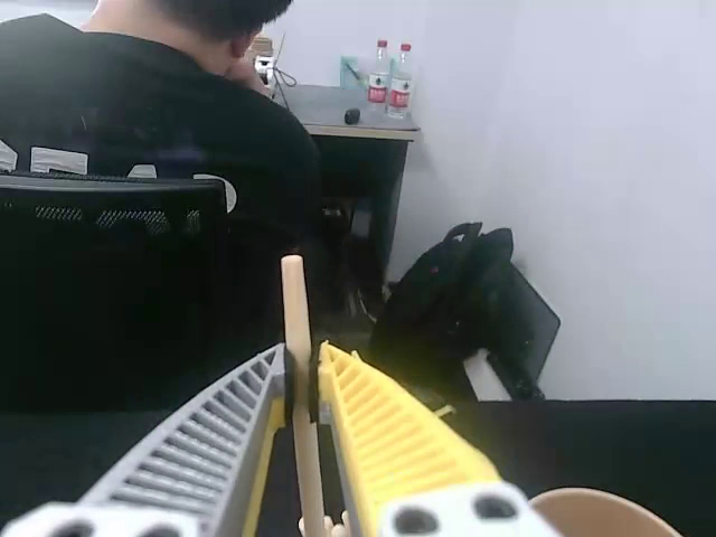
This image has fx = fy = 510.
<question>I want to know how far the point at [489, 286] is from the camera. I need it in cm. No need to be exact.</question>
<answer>130 cm</answer>
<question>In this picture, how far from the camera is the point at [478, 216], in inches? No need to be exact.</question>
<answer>59 in</answer>
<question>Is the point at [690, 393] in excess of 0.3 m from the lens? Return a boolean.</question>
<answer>true</answer>
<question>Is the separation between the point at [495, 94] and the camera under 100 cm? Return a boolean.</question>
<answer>false</answer>
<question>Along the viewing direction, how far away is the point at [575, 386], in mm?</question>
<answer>1086 mm</answer>
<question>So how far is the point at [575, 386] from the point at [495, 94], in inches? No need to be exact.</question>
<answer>32 in</answer>
